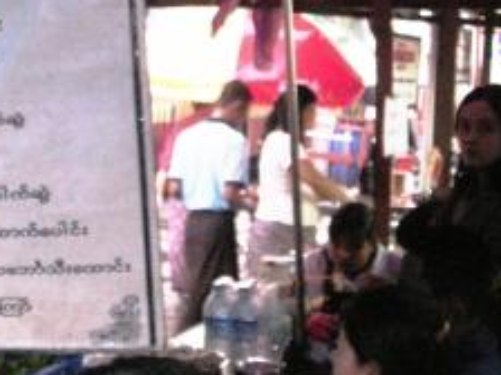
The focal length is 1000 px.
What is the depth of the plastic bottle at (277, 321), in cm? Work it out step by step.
Edge pixels: (276, 282), (273, 358)
Physical span ≈ 29.7 cm
Apparent span = √((276 − 273)² + (358 − 282)²) = 76 px
Depth = focal length × physical span / apparent span = 1000 × 29.7 / 76 = 390.8 cm
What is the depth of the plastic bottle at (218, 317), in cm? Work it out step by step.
Edge pixels: (222, 276), (218, 354)
Physical span ≈ 28.8 cm
Apparent span = √((222 − 218)² + (354 − 276)²) = 78 px
Depth = focal length × physical span / apparent span = 1000 × 28.8 / 78 = 369.2 cm
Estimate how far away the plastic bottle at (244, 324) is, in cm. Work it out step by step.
Edge pixels: (245, 280), (242, 358)
Physical span ≈ 28.6 cm
Apparent span = √((245 − 242)² + (358 − 280)²) = 78 px
Depth = focal length × physical span / apparent span = 1000 × 28.6 / 78 = 366.7 cm
